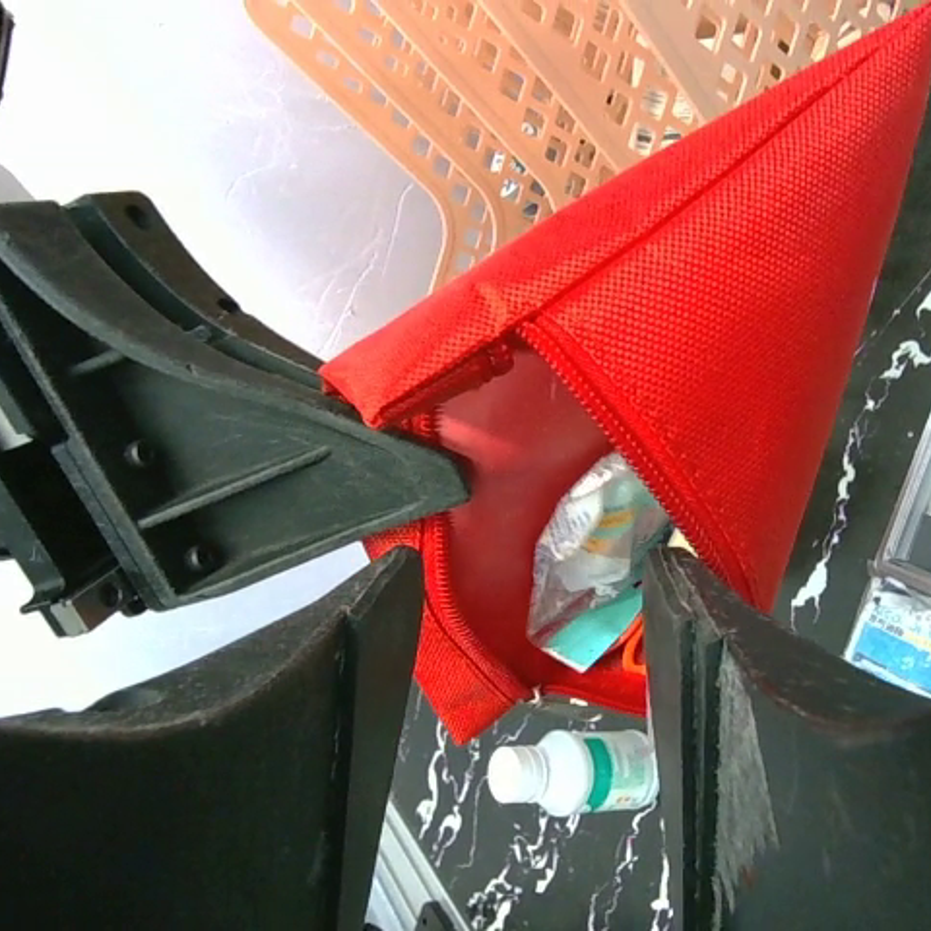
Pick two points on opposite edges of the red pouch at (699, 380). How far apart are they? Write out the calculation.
Actual size ≈ 9.2 cm
Edge pixels: (588, 194), (794, 537)
Apparent size = √((794 − 588)² + (537 − 194)²) = 400 px
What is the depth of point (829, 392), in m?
0.176
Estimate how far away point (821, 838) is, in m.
0.058
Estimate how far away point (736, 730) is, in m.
0.074
